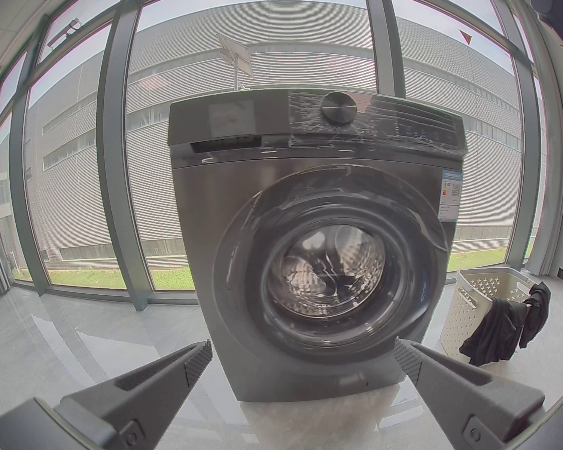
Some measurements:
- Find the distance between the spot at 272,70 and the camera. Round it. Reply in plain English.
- The z-distance from the camera to the spot at 272,70 is 84 centimetres.
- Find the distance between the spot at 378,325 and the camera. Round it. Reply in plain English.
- The z-distance from the camera to the spot at 378,325 is 38 centimetres.
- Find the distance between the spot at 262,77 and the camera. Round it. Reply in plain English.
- The z-distance from the camera to the spot at 262,77 is 85 centimetres.
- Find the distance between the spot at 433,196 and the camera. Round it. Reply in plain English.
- The z-distance from the camera to the spot at 433,196 is 32 centimetres.
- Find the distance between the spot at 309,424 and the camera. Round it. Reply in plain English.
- The z-distance from the camera to the spot at 309,424 is 40 centimetres.
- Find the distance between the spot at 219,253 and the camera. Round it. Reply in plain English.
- The z-distance from the camera to the spot at 219,253 is 32 centimetres.
